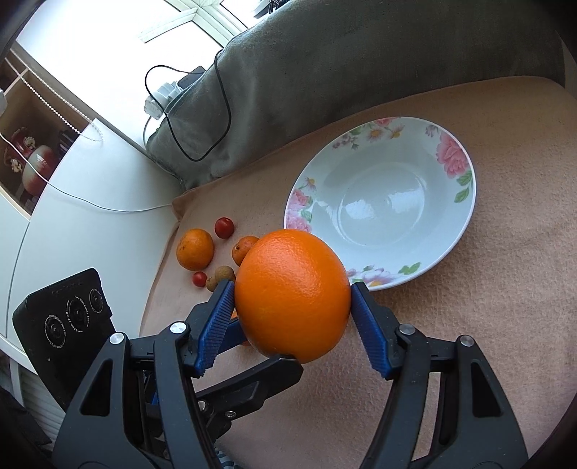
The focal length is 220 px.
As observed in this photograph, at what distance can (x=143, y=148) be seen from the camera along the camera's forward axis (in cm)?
46.1

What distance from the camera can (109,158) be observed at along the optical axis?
1.292 ft

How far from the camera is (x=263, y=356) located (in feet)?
0.61

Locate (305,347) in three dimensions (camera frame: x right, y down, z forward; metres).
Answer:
(0.007, 0.054, 0.090)

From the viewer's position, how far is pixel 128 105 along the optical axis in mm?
417

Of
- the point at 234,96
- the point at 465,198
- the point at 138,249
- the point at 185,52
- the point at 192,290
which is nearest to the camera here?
the point at 465,198

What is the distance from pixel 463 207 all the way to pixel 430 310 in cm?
7.2

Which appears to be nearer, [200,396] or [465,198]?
[200,396]

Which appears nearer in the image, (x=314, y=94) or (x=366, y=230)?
(x=366, y=230)

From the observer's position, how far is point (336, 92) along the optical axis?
0.23 meters

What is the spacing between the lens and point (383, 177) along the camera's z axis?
19.8 cm

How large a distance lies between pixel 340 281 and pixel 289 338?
0.116 feet

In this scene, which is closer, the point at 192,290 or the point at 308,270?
the point at 308,270

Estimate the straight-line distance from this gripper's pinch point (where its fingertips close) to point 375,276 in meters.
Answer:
0.06

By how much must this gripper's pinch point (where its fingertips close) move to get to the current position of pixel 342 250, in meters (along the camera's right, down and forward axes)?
(0.044, -0.017, 0.057)

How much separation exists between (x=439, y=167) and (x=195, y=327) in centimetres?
19.8

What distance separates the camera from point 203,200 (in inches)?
19.41

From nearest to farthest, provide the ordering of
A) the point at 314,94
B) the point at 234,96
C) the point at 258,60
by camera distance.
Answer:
1. the point at 258,60
2. the point at 314,94
3. the point at 234,96

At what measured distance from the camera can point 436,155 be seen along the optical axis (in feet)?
0.50

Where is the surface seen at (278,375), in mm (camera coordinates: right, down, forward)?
(-5, 64, 81)

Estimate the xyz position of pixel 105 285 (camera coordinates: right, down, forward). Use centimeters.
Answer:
(-41.9, 13.1, 36.2)

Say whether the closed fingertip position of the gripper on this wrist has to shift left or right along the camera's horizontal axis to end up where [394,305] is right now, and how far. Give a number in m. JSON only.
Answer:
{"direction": "right", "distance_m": 0.074}

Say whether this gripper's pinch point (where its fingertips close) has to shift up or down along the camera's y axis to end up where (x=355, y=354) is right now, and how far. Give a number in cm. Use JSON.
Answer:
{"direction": "down", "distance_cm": 5.5}

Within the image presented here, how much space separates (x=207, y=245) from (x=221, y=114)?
8.31 inches

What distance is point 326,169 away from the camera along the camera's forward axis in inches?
9.26

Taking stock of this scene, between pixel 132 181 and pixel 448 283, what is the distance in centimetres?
62.0

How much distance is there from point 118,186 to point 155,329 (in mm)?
347
